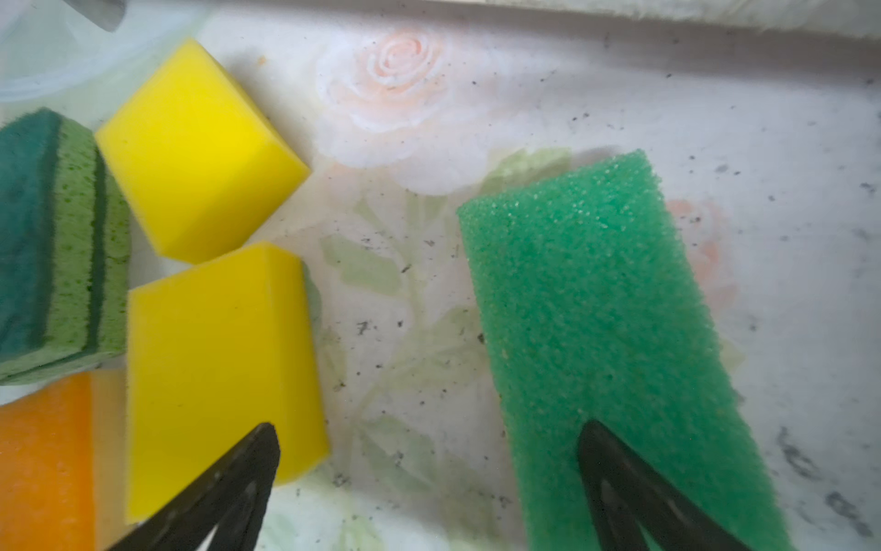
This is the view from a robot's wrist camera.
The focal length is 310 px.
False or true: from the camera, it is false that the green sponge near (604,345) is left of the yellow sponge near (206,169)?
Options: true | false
true
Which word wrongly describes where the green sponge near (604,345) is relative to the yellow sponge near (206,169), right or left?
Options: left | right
left
